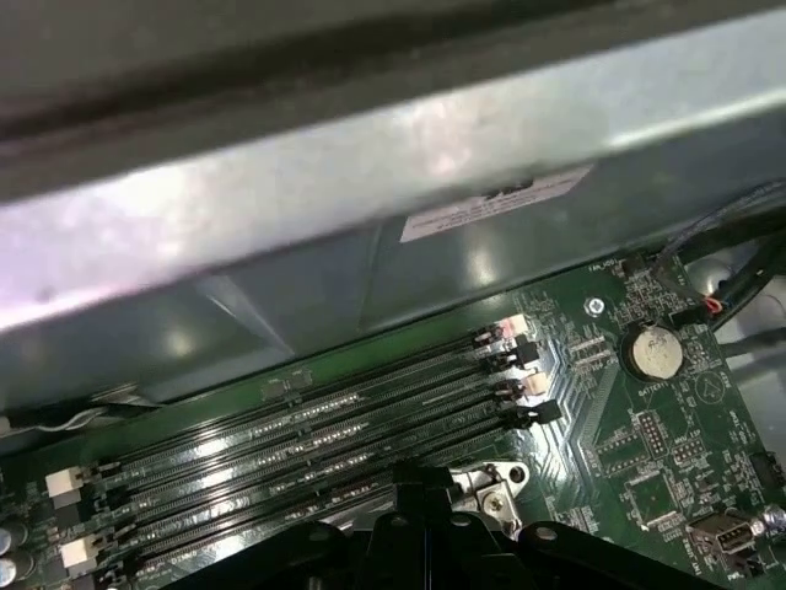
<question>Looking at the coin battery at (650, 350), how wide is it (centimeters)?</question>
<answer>2.2 centimeters</answer>
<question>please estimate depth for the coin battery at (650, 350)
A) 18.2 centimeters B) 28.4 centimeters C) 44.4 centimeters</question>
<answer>A)</answer>
